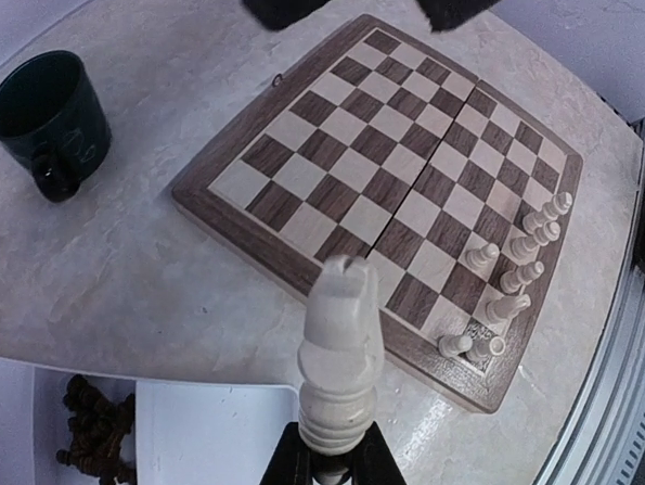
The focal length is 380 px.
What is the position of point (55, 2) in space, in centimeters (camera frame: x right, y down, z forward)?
(-35.0, -31.5, 34.7)

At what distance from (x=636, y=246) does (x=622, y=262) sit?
0.036 m

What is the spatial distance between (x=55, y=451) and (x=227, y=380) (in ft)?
0.483

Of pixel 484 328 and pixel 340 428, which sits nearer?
pixel 340 428

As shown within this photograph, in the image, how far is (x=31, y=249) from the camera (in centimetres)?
25.5

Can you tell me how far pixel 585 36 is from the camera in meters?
0.443

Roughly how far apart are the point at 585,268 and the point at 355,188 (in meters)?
0.252

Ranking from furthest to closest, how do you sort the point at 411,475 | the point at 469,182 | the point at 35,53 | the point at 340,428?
the point at 35,53
the point at 469,182
the point at 411,475
the point at 340,428

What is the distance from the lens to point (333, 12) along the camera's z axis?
39.7cm

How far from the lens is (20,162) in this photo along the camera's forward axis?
225 mm

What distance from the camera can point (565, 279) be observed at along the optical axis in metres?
0.313

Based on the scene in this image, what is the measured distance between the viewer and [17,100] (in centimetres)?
23.0

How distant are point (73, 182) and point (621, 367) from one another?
0.531 m

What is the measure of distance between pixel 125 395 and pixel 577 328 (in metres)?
0.383

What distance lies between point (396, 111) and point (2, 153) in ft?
1.258

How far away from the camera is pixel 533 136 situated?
1.105ft

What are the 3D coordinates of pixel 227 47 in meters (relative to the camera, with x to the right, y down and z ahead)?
(-0.099, -0.202, 0.354)

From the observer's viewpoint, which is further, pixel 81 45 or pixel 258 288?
pixel 81 45

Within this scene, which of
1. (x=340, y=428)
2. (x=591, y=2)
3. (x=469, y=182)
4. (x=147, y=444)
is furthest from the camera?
(x=591, y=2)

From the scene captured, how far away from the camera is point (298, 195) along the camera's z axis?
0.275 meters

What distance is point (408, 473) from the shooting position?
23.8 cm

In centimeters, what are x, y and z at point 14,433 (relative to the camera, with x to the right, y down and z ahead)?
(-23.8, 14.6, 20.1)

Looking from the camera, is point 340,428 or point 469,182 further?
point 469,182
